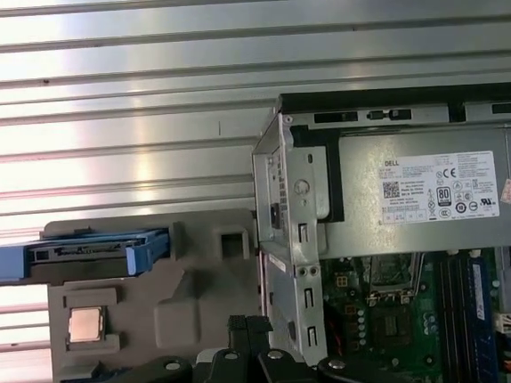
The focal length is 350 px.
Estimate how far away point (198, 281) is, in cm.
37.0
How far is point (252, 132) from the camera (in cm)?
38.4
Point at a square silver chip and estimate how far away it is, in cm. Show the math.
Position in the image: (86, 321)
Endpoints: (68, 325), (102, 325)
Span in the image = 102 − 68 = 34 px
Real span ≈ 3.4 cm
Depth = focal length × real span / span in the image = 350 × 3.4 / 34 = 35.0 cm
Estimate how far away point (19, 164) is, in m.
0.378
